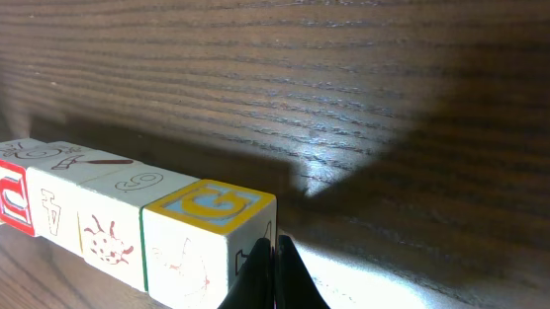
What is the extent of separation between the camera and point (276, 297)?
2.81 inches

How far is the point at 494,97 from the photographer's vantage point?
0.07m

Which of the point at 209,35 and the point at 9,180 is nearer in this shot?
the point at 209,35

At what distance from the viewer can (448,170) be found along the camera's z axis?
3.14 inches

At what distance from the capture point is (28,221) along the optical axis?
12.2cm

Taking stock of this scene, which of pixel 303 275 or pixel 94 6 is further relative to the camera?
pixel 94 6

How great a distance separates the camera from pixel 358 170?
3.55 inches

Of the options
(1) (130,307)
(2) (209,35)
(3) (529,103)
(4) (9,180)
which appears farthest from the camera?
(1) (130,307)

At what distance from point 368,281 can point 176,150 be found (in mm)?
79

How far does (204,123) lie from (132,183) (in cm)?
3.2

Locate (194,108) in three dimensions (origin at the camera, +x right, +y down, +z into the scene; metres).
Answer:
(-0.028, -0.016, 0.112)

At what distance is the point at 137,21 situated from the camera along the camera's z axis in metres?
0.11

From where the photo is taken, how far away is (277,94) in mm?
96

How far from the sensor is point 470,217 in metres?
0.08

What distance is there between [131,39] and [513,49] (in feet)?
0.39

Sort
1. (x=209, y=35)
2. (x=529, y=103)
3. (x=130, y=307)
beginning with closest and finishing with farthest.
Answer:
(x=529, y=103) → (x=209, y=35) → (x=130, y=307)

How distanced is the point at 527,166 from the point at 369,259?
0.152 feet

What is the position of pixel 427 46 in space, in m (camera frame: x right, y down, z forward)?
(0.036, -0.025, 0.075)

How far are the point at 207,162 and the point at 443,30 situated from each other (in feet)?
0.27

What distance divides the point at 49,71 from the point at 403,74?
0.15 metres

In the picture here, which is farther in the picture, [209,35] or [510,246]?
[209,35]

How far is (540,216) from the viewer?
7.4 cm

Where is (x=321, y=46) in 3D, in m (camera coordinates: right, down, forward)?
(0.013, -0.029, 0.087)
